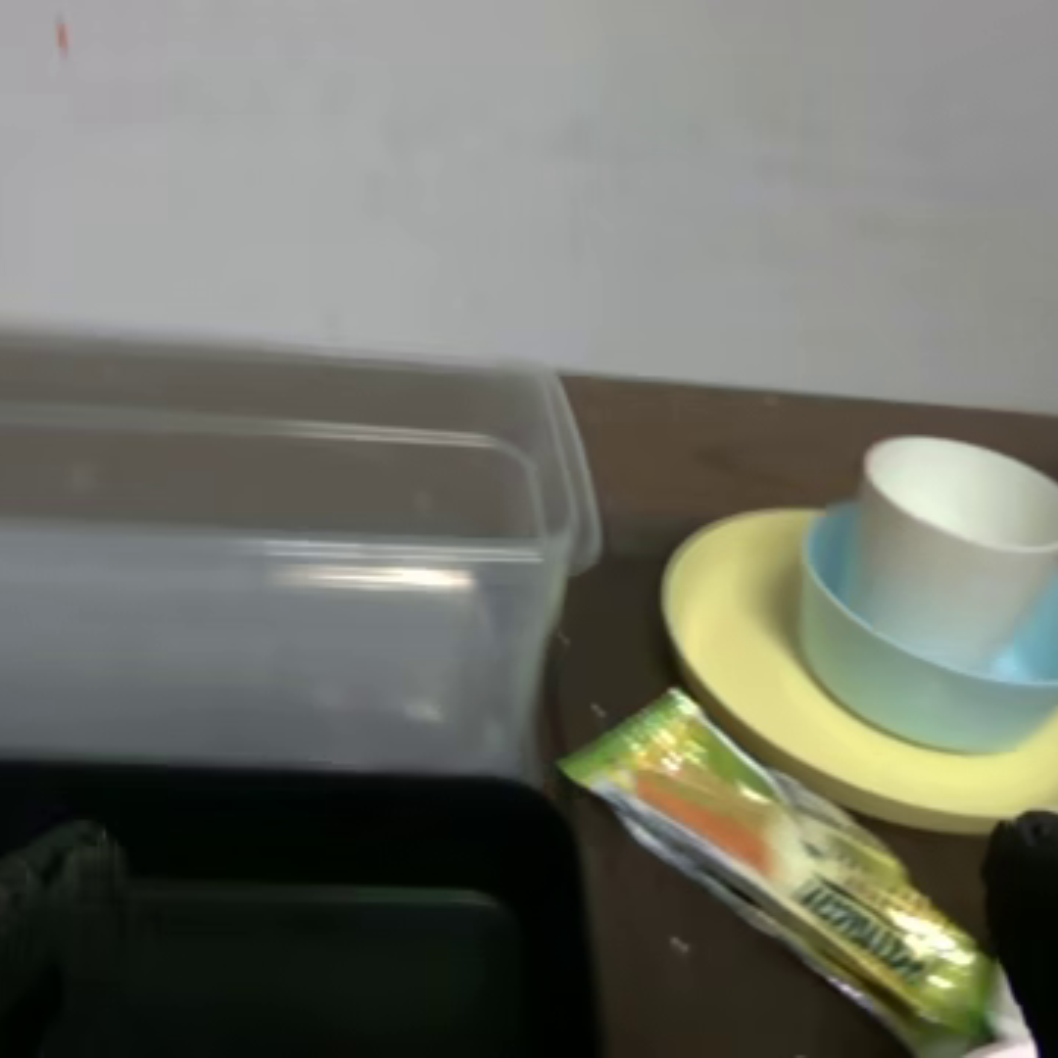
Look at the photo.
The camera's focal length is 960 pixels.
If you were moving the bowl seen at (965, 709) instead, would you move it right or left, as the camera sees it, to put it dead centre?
left
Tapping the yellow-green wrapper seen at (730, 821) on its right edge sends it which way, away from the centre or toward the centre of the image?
toward the centre
